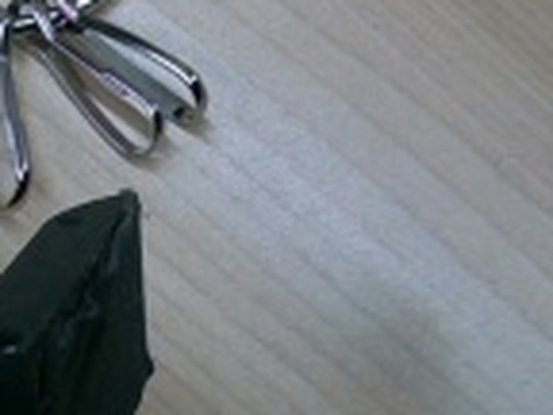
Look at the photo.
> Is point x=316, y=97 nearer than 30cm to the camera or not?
yes
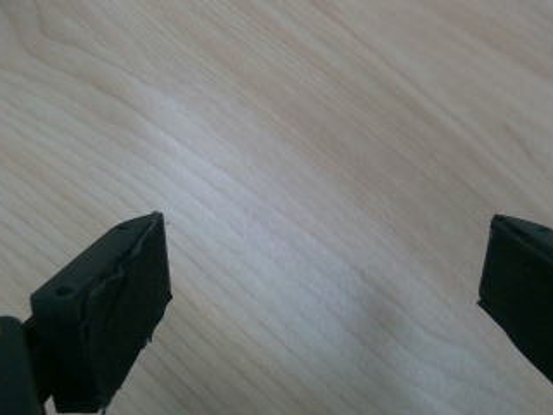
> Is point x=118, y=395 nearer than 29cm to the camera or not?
yes
